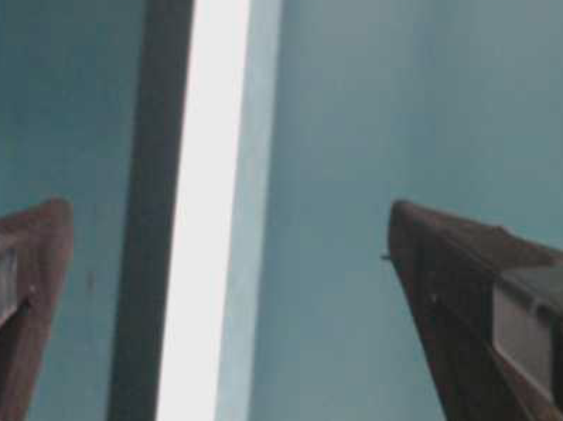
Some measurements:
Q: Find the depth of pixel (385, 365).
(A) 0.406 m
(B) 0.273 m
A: B
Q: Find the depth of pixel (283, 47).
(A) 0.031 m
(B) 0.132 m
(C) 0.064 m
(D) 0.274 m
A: D
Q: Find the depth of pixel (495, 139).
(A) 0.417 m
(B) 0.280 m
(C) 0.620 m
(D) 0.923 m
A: B
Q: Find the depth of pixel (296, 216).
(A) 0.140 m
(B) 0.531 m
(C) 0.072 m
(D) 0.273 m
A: D
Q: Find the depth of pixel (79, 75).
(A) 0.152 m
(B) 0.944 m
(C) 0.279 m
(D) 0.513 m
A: C
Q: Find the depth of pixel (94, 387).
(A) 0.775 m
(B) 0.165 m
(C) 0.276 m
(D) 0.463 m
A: C
